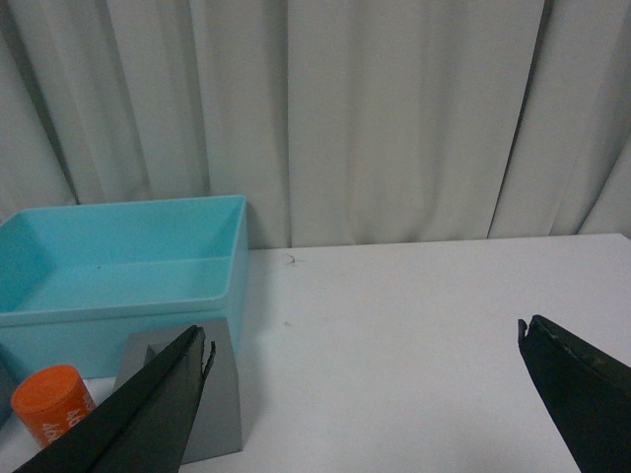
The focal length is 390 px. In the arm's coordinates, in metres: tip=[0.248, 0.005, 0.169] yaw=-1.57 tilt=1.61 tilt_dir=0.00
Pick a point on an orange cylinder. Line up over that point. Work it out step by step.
Orange cylinder: at (51, 399)
Going straight down, the gripper lands: below the image
Gap right in the image ~ -0.214 m
Gap up in the image ~ 0.126 m
Image right, in the arm's axes = (cos(yaw), sin(yaw)) = (cos(-1.57), sin(-1.57)) = (0.001, -1.000)
Image up, in the arm's axes = (-sin(yaw), cos(yaw)) = (1.000, 0.001)
Move = gap right * image right + gap up * image up = -0.214 * (0.001, -1.000) + 0.126 * (1.000, 0.001) = (0.126, 0.214) m
New position = tip + move = (0.248, 0.005) + (0.126, 0.214) = (0.374, 0.219) m
Distance to move = sqrt(0.126**2 + 0.214**2) = 0.248 m
Lined up before moving (within 0.02 m)? 0.248 >= 0.02, so no
